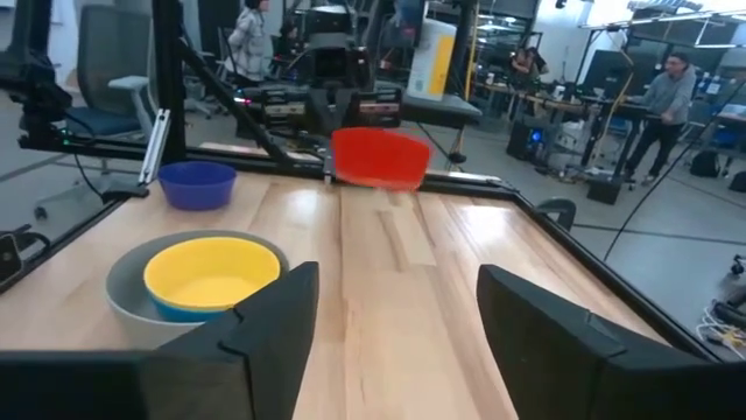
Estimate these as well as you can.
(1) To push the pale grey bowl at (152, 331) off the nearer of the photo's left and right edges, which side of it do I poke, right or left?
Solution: Right.
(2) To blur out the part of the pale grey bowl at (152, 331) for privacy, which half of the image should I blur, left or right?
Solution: Left.
